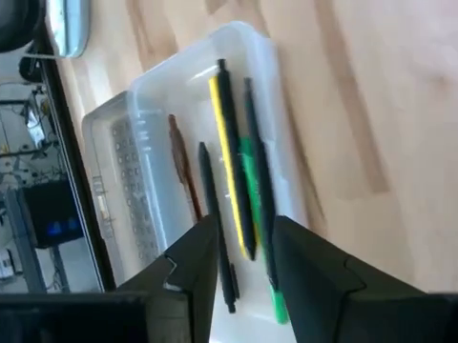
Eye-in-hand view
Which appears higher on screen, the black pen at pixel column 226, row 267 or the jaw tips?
the jaw tips

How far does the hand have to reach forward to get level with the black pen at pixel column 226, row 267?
12.0 centimeters

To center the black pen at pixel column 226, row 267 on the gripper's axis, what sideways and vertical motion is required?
left by 0.3 centimeters, down by 10.6 centimeters

